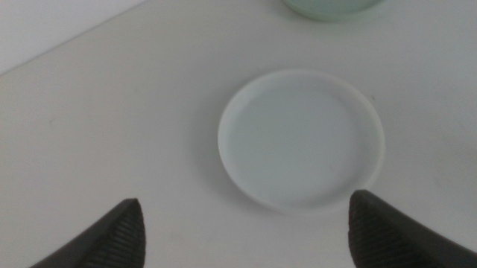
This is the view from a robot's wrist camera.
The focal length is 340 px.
<question>Before I do anything, I need to know how wide the white bowl seen at (302, 134) is.</question>
<answer>~19.1 cm.</answer>
<question>How far away does the white bowl seen at (302, 134) sit from the point where this was shot?</question>
<answer>~41.0 cm.</answer>
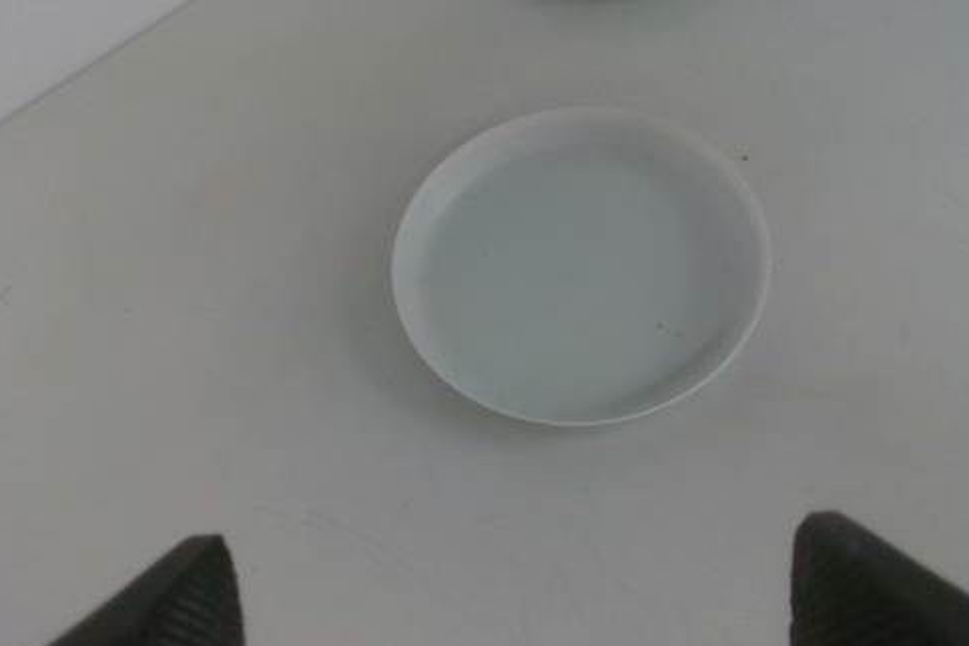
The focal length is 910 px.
<question>How far away does the white bowl sit from the point where this was shot?</question>
<answer>~47.7 cm.</answer>
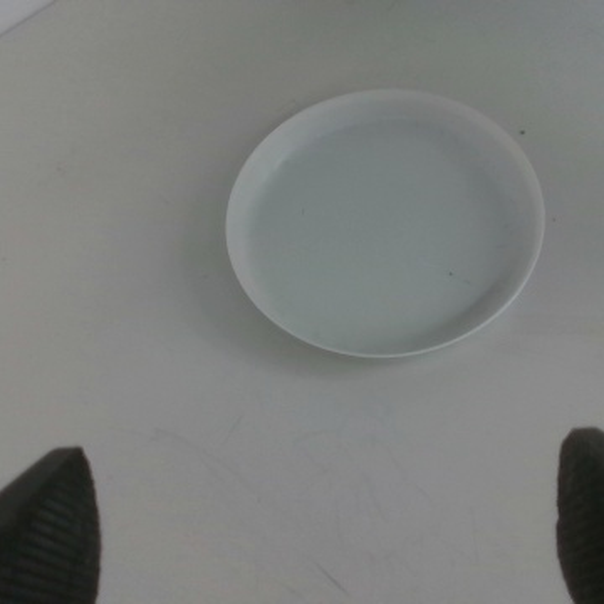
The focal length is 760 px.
<question>How far away does the white bowl sit from the point where this was shot?</question>
<answer>~48.1 cm.</answer>
